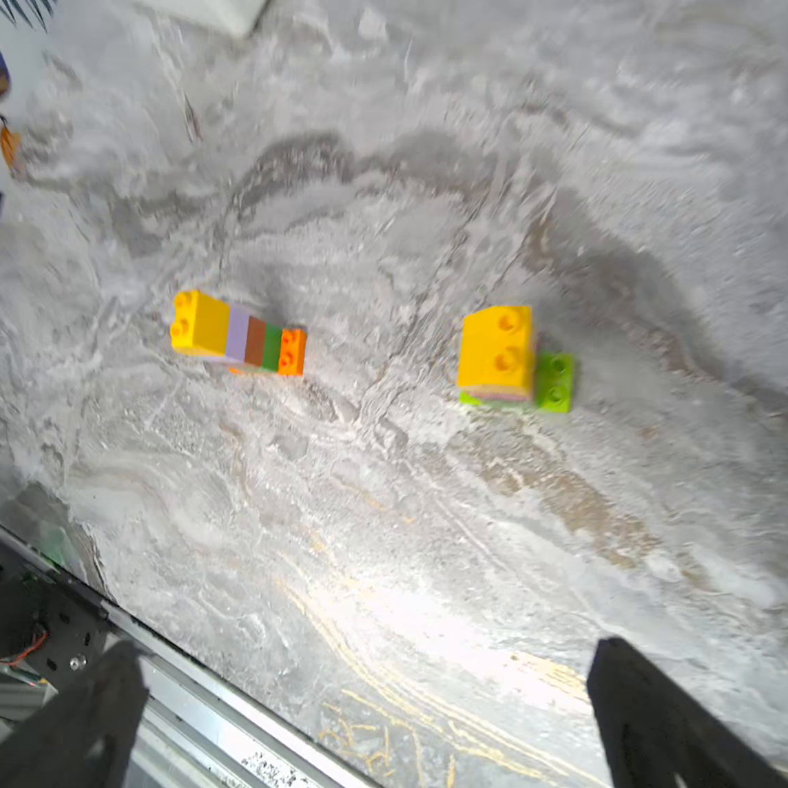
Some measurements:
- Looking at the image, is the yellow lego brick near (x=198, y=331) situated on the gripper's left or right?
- left
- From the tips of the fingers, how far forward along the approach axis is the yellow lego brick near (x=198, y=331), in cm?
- 21.5 cm
